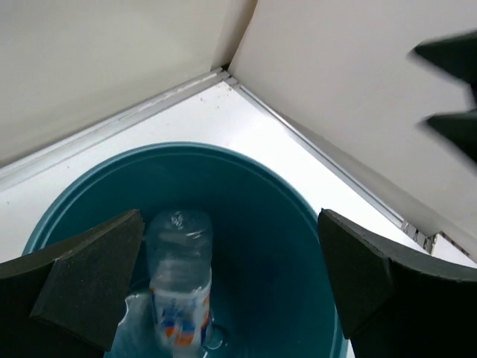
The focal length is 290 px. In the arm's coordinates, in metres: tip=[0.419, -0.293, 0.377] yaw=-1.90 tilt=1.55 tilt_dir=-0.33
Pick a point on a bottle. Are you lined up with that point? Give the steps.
Bottle: pixel (179, 234)
Going straight down, the gripper lands at: (169, 317)
Error right in the picture ≈ -0.007 m (as if seen from straight overhead; perspective puts the point's pixel right of the landing spot)
Error up in the picture ≈ 0.074 m
Picture right, in the arm's axes = (cos(yaw), sin(yaw)) = (cos(-1.90), sin(-1.90)) = (-0.323, -0.946)
Picture up, in the arm's axes = (-sin(yaw), cos(yaw)) = (0.946, -0.323)
Move = error right * picture right + error up * picture up = -0.007 * (-0.323, -0.946) + 0.074 * (0.946, -0.323) = (0.072, -0.017) m
Target = tip + move = (0.419, -0.293) + (0.072, -0.017) = (0.491, -0.310) m
Distance to move = sqrt(0.072^2 + (-0.017)^2) = 0.074 m
Lined up (within 0.02 m)? 0.074 >= 0.02, so no
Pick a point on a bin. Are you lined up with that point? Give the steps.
Bin: pixel (272, 303)
Going straight down, the gripper lands at: (169, 317)
Error right in the picture ≈ 0.112 m
Error up in the picture ≈ 0.018 m
Picture right, in the arm's axes = (cos(yaw), sin(yaw)) = (cos(-1.90), sin(-1.90)) = (-0.323, -0.946)
Picture up, in the arm's axes = (-sin(yaw), cos(yaw)) = (0.946, -0.323)
Move = error right * picture right + error up * picture up = 0.112 * (-0.323, -0.946) + 0.018 * (0.946, -0.323) = (-0.019, -0.112) m
Target = tip + move = (0.419, -0.293) + (-0.019, -0.112) = (0.400, -0.405) m
Distance to move = sqrt((-0.019)^2 + (-0.112)^2) = 0.114 m
Lined up (within 0.02 m)? 0.114 >= 0.02, so no
